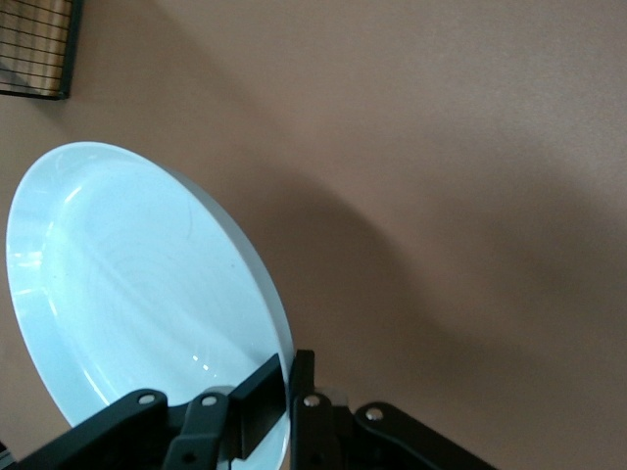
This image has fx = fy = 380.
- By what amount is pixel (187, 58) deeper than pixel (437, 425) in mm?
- about 45 millimetres
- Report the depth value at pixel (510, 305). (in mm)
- about 237 millimetres
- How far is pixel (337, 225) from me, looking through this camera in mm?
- about 284 millimetres
